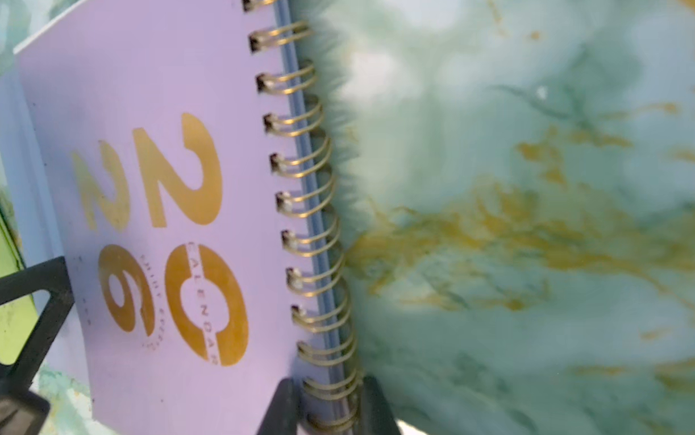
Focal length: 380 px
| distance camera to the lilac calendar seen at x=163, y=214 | 115mm |
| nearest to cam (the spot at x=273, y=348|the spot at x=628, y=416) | the spot at x=628, y=416 |
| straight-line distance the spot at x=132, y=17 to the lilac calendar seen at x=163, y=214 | 56mm |
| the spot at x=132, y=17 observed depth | 103mm |
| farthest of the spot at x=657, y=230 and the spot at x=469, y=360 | the spot at x=469, y=360 |
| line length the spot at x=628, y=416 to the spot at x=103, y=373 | 188mm |
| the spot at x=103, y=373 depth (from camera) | 169mm |
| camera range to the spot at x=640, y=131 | 64mm |
